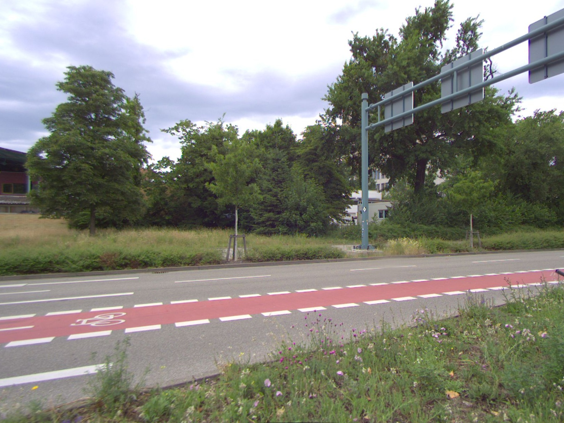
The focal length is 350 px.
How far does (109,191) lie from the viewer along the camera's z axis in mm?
22411

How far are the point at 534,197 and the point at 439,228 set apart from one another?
12897mm

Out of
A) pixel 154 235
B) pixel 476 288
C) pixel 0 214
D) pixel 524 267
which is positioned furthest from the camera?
pixel 0 214

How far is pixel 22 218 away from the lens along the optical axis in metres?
29.9

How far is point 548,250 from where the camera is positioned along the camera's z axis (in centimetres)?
1749

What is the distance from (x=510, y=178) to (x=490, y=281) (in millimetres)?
31727

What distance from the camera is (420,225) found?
25.7m

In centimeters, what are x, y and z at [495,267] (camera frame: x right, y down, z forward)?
(719, 181, 1132)

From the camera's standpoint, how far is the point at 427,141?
25.7 metres

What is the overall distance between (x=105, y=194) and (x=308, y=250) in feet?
47.3

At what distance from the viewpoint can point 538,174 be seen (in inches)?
1229

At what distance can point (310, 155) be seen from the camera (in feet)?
111

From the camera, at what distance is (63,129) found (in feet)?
71.1

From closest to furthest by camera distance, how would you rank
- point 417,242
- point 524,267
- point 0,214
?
point 524,267, point 417,242, point 0,214

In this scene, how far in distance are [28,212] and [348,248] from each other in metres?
27.7

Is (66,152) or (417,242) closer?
(417,242)

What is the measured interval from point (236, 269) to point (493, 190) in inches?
1377

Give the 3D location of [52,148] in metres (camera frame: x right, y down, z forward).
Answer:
(-13.93, -3.65, 21.92)

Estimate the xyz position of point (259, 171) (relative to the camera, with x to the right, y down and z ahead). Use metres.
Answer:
(-1.98, -3.47, 31.50)

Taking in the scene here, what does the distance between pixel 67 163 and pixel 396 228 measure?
2132 cm

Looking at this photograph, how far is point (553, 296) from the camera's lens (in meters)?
5.73

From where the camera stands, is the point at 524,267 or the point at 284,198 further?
the point at 284,198

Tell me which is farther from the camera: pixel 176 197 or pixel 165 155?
pixel 176 197
